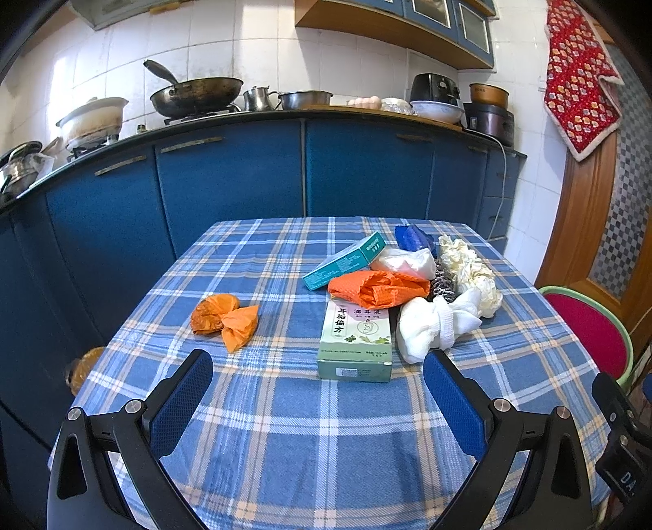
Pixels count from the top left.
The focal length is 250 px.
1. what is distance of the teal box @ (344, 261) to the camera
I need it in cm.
About 24.9 centimeters.
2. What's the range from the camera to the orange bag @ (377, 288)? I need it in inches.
It's roughly 8.2 inches from the lens.
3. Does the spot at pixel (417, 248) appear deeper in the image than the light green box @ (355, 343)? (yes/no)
yes
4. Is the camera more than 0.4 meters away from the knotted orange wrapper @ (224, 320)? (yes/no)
no
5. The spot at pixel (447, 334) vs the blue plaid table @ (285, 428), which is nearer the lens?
The blue plaid table @ (285, 428).
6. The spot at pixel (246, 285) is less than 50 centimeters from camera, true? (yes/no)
yes
